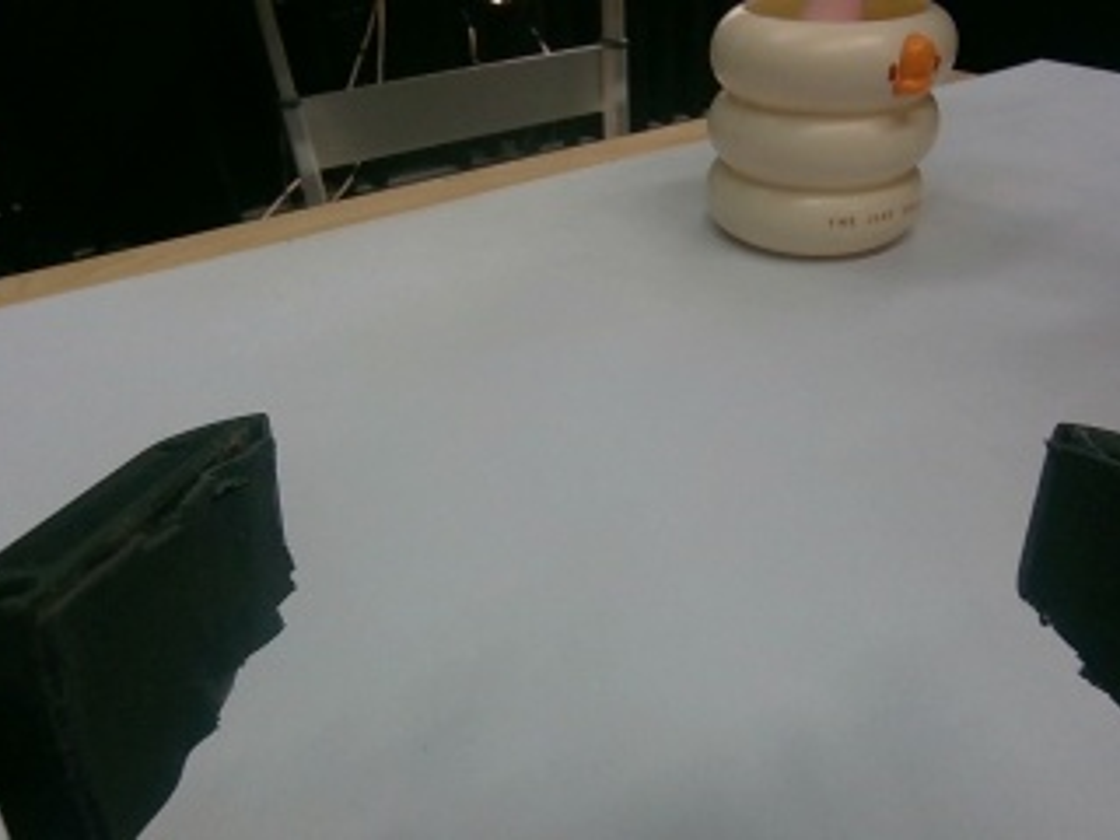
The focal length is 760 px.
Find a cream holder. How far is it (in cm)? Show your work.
Position in the image: (824, 134)
Endpoints: (708, 129), (936, 129)
Size in the image = 936 - 708 = 228 px
Real size ≈ 9.7 cm
Distance = focal length · real size / size in the image = 760 · 9.7 / 228 = 32.3 cm
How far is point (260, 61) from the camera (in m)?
1.512
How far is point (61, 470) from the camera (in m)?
0.257
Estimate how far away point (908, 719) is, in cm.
16.9
